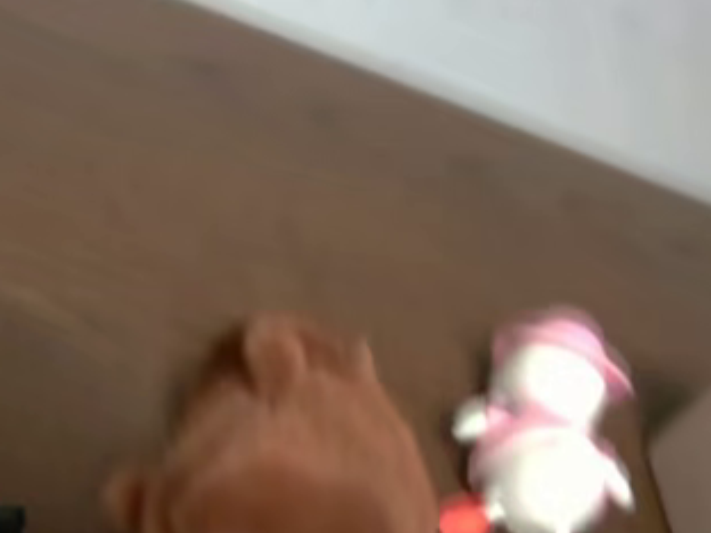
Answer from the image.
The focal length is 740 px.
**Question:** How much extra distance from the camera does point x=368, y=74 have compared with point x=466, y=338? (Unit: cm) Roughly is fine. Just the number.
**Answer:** 20

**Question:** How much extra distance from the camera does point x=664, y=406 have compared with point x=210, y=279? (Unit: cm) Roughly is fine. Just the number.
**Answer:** 7

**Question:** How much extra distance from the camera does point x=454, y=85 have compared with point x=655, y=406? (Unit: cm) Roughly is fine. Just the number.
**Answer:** 20

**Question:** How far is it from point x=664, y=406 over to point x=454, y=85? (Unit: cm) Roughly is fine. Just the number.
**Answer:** 31

